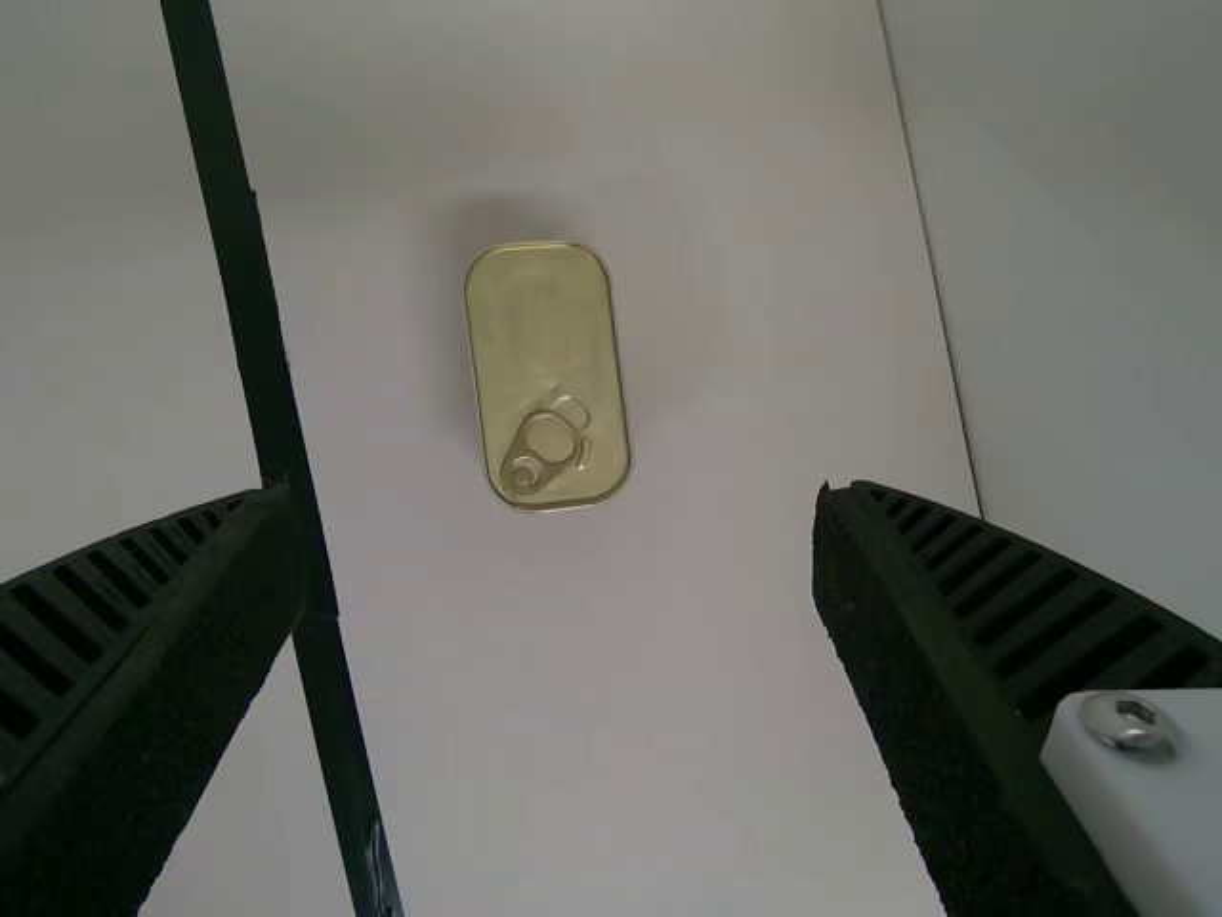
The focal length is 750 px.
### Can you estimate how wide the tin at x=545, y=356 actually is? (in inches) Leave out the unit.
2.1

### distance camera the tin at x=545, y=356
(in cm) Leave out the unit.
27.9

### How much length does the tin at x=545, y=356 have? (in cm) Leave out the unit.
10.0

